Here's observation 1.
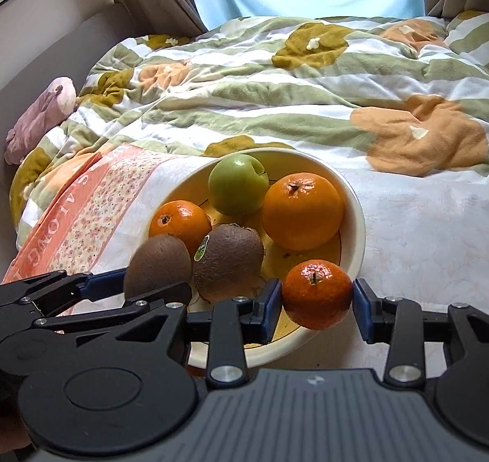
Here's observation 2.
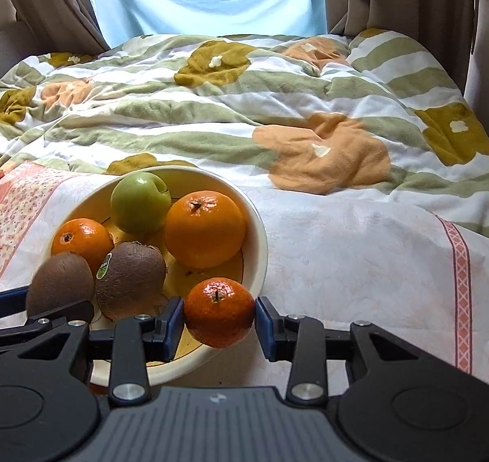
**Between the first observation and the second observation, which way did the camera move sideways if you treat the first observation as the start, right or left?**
right

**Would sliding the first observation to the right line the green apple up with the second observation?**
no

